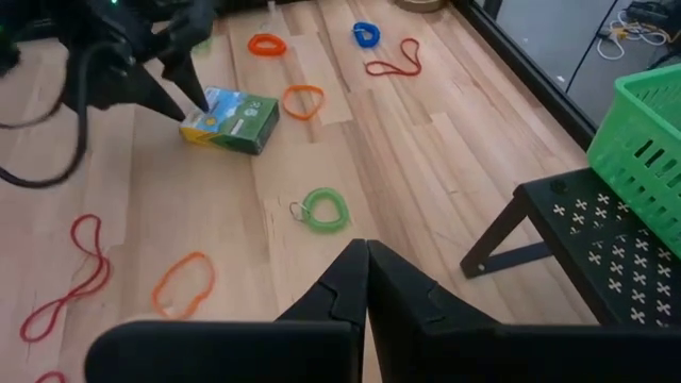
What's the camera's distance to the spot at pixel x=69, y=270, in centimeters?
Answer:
about 32.7 cm
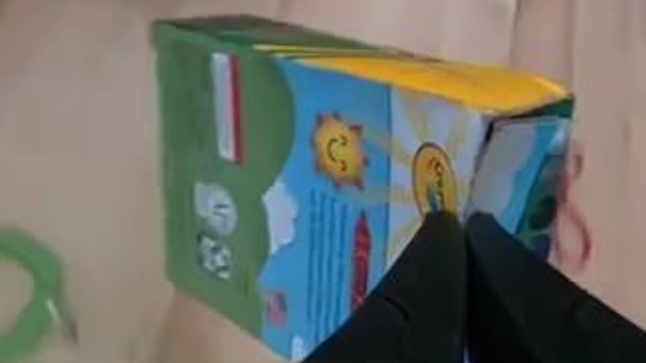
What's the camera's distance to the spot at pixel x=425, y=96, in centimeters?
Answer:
about 11.6 cm
